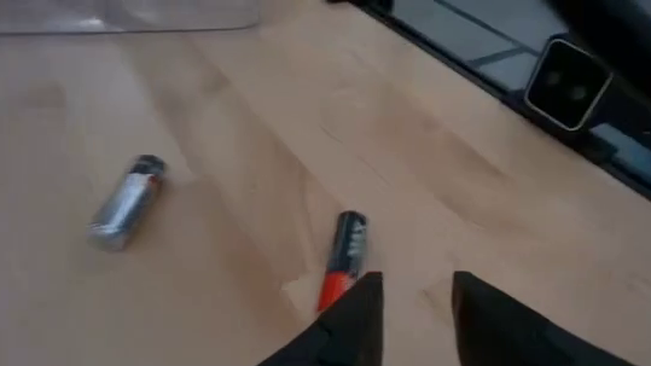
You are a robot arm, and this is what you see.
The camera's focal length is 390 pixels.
Measured along the approach axis, the fingertips are short of the silver-grey battery by 6.6 centimetres.
The lateral move that lines the hand up with the silver-grey battery is 12.1 centimetres left.
Horizontally, the batteries is offset from the gripper to the left.
